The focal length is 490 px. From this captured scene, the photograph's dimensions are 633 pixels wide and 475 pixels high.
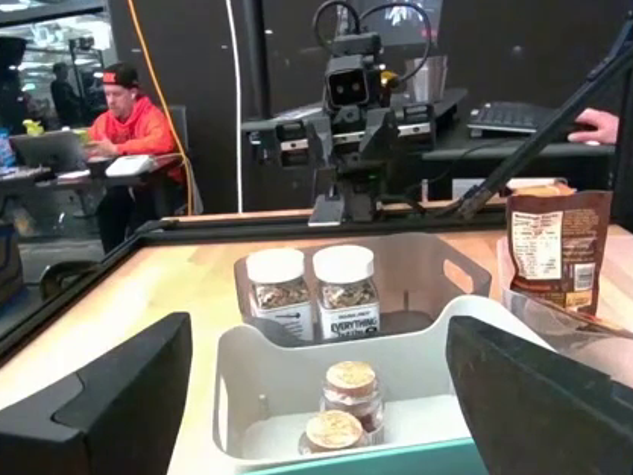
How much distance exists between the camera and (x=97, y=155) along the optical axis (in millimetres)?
2365

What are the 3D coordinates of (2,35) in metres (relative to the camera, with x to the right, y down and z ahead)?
(-2.156, -1.392, 3.168)

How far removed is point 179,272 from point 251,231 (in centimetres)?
16.0

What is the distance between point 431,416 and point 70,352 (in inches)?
14.06

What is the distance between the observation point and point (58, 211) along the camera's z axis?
141.00 inches

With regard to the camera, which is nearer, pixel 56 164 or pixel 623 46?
pixel 623 46

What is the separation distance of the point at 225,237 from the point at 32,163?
2.12 metres

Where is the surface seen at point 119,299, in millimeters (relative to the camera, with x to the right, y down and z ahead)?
(-250, 79, 597)

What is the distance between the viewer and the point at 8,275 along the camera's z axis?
2735mm

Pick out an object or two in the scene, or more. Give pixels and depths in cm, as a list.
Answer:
- brown pouch (556, 246): 44.7 cm
- seated person (129, 125): 262.6 cm

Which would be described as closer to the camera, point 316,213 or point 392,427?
point 392,427

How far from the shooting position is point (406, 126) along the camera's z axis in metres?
0.57

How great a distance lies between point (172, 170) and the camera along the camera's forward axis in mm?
2549

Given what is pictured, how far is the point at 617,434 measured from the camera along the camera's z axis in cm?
6.4

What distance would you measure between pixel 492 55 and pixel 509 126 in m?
2.04

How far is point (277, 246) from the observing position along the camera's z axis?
74.9cm

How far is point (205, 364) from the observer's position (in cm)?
44.8

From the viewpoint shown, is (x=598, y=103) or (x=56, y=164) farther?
(x=56, y=164)
